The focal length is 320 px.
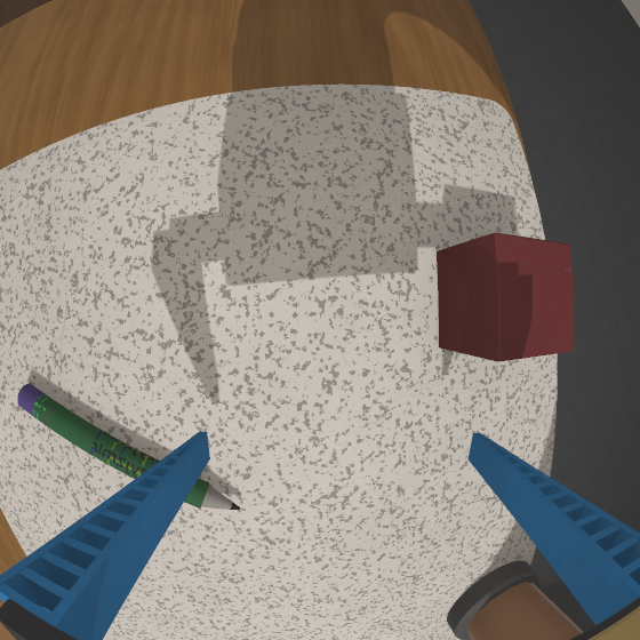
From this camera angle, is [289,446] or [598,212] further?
[598,212]

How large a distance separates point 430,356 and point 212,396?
111 millimetres

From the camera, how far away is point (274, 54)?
5.60 inches

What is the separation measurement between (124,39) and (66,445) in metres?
0.26

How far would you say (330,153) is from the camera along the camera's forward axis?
14.9cm

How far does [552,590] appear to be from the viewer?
1089mm

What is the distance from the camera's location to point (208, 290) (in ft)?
0.47

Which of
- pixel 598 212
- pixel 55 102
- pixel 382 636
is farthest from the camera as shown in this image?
pixel 598 212

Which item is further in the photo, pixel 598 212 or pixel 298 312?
pixel 598 212

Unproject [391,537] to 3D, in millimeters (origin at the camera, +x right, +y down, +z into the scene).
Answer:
(43, 132, 162)

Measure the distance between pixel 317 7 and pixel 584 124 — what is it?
168.5 cm

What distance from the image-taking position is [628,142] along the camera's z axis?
1.05 meters

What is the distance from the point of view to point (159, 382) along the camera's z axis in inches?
5.54

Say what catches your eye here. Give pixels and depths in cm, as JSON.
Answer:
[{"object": "block", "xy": [505, 297], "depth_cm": 11.1}, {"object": "marker", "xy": [108, 445], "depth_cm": 12.6}]

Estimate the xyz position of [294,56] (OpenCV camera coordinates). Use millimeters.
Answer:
(-15, -153, 144)

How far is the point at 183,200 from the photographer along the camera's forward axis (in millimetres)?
139

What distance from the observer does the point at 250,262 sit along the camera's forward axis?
0.476 feet

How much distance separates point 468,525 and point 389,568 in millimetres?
60
